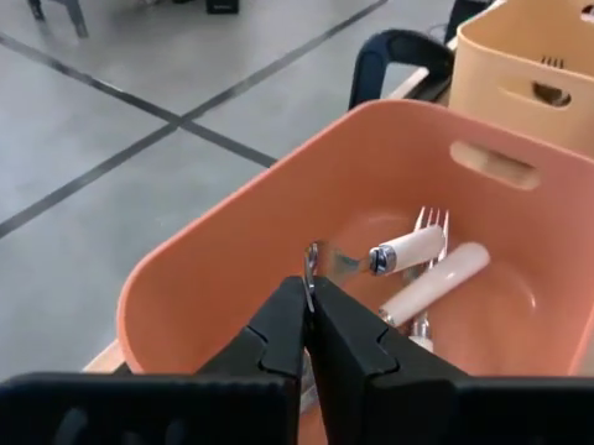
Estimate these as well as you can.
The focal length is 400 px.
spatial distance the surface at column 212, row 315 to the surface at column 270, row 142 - 67 inches
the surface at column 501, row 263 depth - 9 inches
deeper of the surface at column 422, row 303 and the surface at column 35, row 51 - the surface at column 35, row 51
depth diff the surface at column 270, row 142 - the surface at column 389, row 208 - 62 inches
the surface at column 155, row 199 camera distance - 61 inches
